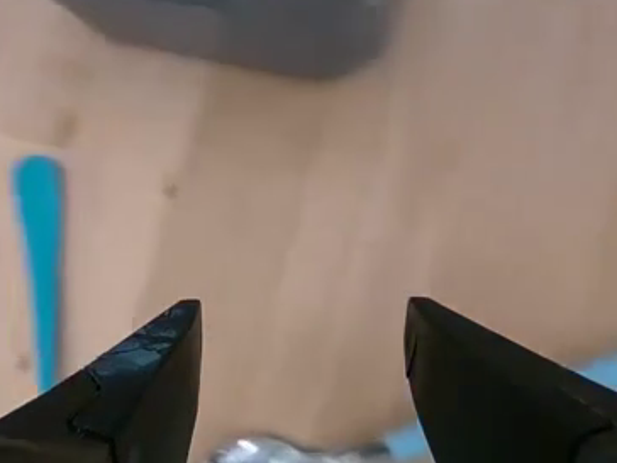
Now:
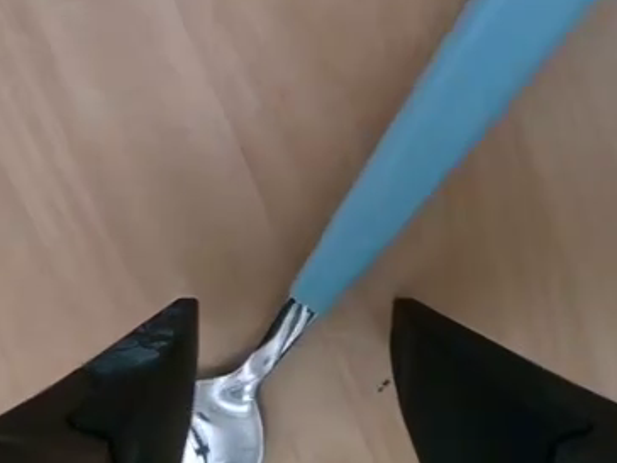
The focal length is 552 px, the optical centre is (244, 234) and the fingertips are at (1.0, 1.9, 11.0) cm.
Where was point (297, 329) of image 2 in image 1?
[372, 462]
